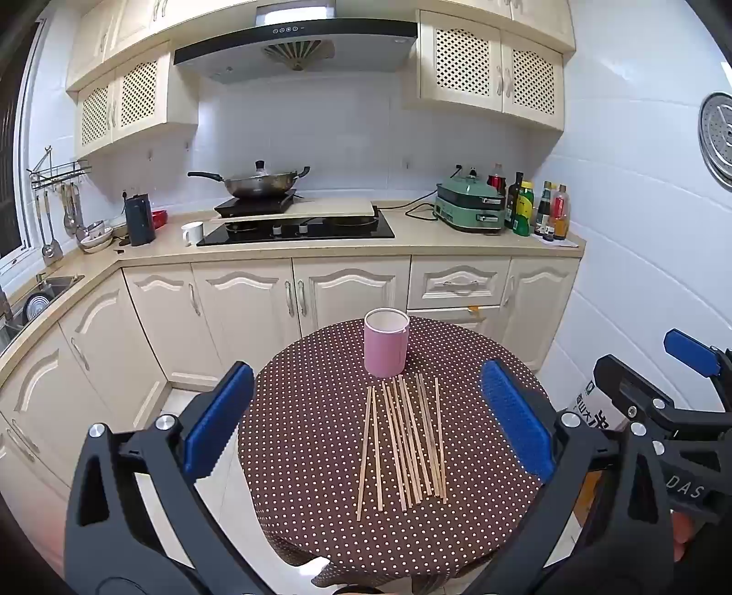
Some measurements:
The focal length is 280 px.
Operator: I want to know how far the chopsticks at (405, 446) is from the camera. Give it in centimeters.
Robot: 36.6 cm.
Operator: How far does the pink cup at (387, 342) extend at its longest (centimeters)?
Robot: 13.3 cm.
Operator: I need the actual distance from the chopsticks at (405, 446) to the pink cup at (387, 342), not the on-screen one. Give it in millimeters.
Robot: 178 mm.
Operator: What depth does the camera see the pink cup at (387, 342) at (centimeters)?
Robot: 47.0 cm.
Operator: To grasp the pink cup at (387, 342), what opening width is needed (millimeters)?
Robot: 78 mm.
